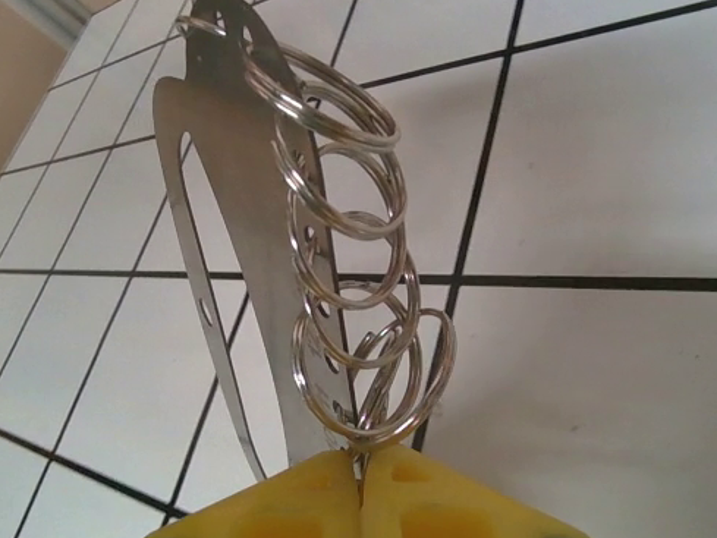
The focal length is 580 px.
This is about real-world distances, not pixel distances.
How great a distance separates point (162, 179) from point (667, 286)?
0.284 meters

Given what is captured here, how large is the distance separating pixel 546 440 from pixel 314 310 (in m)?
0.096

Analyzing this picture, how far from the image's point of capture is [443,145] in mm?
227

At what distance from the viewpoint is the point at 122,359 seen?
0.285 m

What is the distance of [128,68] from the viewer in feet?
1.539

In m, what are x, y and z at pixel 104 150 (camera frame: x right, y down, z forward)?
(-0.186, -0.087, 0.420)

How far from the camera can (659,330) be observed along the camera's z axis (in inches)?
6.00

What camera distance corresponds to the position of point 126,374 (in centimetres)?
27.8

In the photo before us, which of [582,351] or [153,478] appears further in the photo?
[153,478]

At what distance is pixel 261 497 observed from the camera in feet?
0.242

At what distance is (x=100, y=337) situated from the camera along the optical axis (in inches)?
12.09

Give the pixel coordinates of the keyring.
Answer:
(393, 192)

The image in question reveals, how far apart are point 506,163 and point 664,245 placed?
63 mm

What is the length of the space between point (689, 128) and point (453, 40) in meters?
0.114

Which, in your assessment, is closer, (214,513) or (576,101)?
(214,513)

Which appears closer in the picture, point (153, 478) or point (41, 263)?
point (153, 478)

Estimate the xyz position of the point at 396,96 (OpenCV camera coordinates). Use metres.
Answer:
(0.017, -0.077, 0.258)

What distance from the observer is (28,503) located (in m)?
0.276
